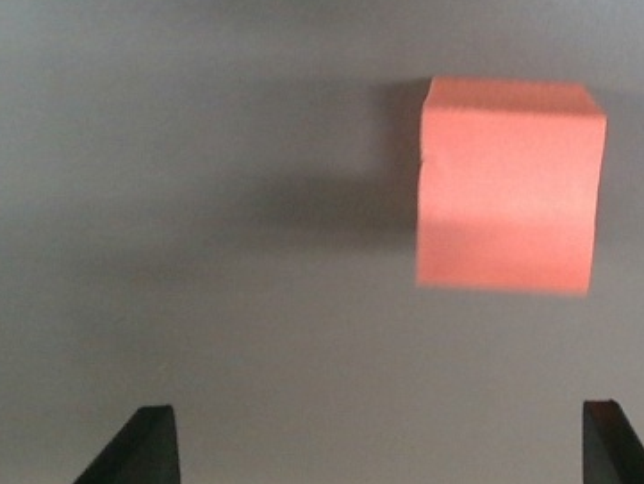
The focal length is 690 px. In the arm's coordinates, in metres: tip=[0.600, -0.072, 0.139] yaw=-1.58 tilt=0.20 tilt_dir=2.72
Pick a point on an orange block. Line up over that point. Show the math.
Orange block: pixel (512, 149)
Going straight down, the gripper lands at: (413, 263)
Error right in the image ≈ 0.034 m
Error up in the image ≈ 0.041 m
Image right, in the arm's axes = (cos(yaw), sin(yaw)) = (cos(-1.58), sin(-1.58)) = (-0.009, -1.000)
Image up, in the arm's axes = (-sin(yaw), cos(yaw)) = (1.000, -0.009)
Move = error right × image right + error up × image up = 0.034 × (-0.009, -1.000) + 0.041 × (1.000, -0.009) = (0.041, -0.034) m
New position = tip + move = (0.600, -0.072) + (0.041, -0.034) = (0.641, -0.106) m
Length of the move = √(0.041² + (-0.034)²) = 0.053 m
Already lined up (within 0.02 m)? 0.053 ≥ 0.02, so no
